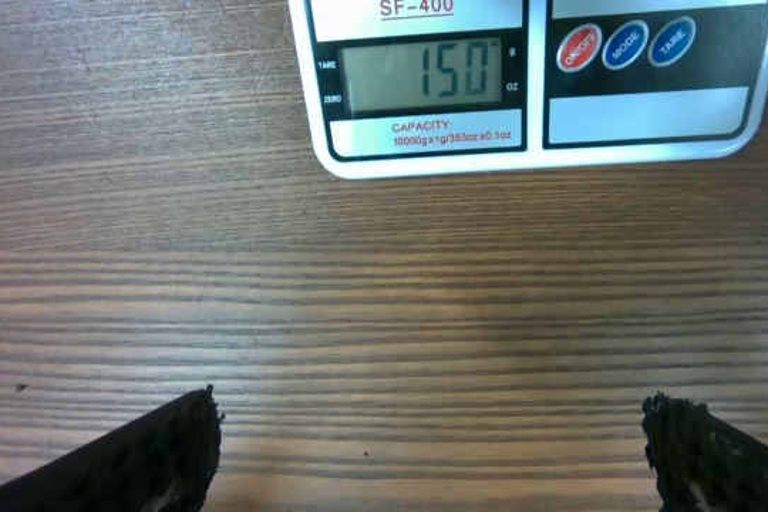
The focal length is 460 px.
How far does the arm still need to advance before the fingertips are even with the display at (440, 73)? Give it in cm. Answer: 8.9 centimetres.
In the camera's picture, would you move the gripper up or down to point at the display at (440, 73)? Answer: Up.
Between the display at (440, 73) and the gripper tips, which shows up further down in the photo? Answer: The gripper tips.
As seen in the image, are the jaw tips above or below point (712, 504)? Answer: Above.
